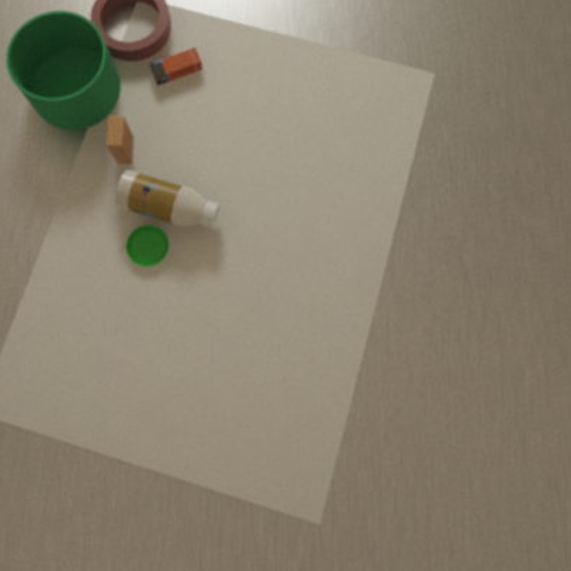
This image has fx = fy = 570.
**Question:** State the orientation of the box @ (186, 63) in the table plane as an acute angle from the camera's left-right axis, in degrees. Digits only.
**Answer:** 23

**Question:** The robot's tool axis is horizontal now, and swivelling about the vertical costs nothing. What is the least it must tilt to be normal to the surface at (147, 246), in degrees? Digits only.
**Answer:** 90

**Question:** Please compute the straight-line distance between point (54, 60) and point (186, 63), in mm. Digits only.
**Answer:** 172

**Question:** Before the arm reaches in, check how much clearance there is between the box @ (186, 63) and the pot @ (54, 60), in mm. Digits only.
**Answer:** 42

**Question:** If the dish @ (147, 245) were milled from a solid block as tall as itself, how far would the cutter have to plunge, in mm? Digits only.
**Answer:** 6

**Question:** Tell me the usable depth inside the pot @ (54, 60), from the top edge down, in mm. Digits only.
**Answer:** 70

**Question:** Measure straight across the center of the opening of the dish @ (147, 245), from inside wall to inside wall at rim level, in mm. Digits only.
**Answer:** 49

